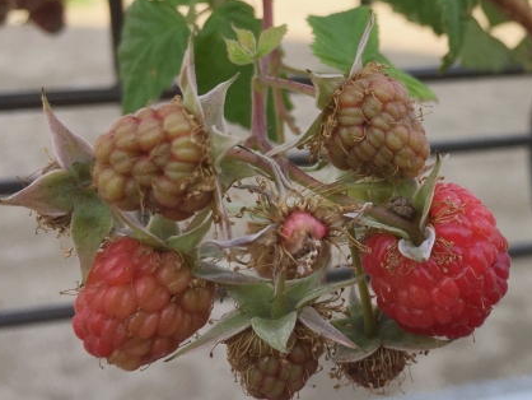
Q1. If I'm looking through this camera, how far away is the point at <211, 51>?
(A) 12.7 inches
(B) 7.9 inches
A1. B

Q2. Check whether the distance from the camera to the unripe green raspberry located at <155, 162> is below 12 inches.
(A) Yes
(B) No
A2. A

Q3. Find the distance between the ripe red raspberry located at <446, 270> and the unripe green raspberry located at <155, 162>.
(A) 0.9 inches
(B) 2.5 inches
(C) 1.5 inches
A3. C

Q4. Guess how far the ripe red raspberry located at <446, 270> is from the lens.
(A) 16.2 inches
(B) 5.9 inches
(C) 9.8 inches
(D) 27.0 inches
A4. B

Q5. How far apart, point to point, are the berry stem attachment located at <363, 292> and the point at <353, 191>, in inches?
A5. 0.5 inches.

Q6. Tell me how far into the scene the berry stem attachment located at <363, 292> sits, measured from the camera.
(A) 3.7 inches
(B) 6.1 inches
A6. B

